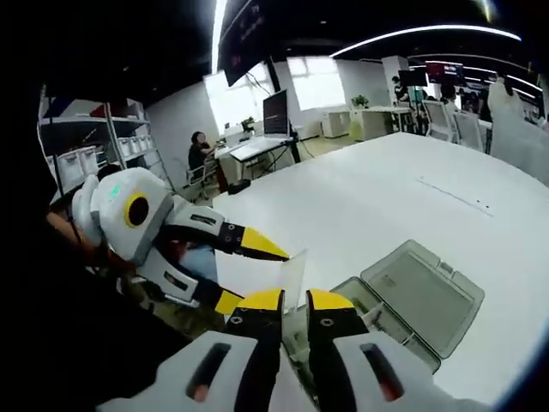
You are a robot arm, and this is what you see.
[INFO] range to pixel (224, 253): 0.4 meters
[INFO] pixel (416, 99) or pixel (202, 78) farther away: pixel (202, 78)
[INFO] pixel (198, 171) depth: 3.2 meters
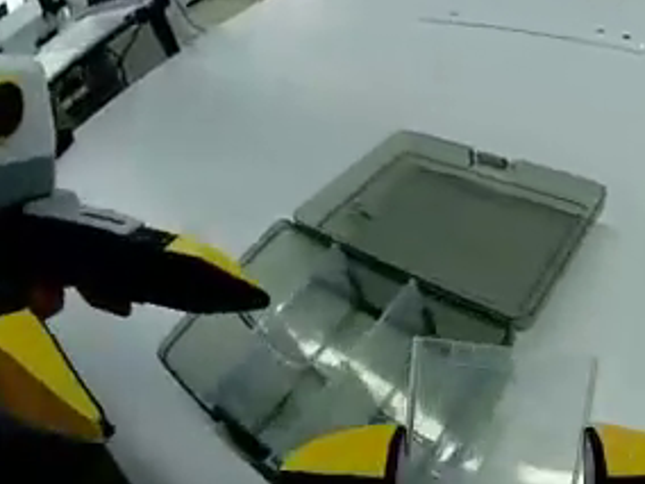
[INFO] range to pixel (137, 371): 0.3 meters
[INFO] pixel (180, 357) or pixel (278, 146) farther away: pixel (278, 146)
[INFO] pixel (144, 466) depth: 0.3 meters
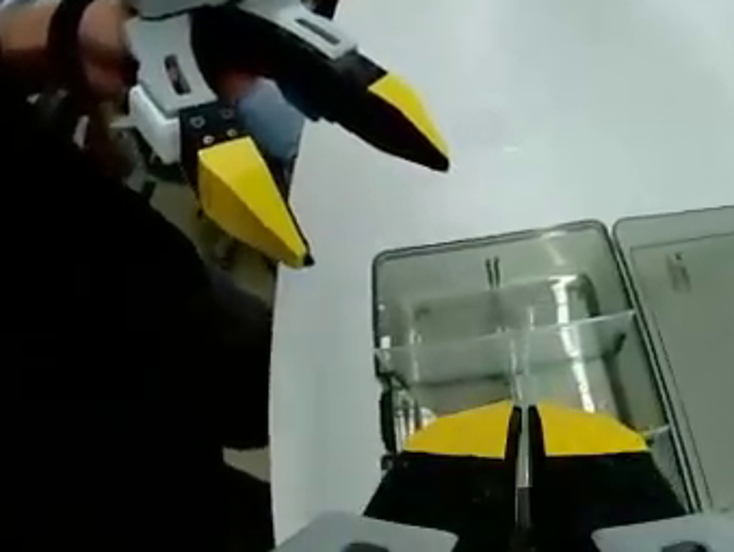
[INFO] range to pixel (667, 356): 0.2 meters
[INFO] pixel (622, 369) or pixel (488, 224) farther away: pixel (488, 224)
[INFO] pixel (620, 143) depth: 0.3 meters
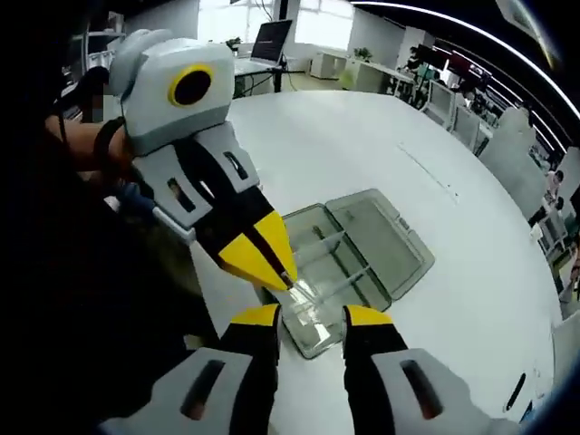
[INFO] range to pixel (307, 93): 0.7 meters
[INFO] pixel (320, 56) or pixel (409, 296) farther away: pixel (320, 56)
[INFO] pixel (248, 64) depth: 0.7 meters
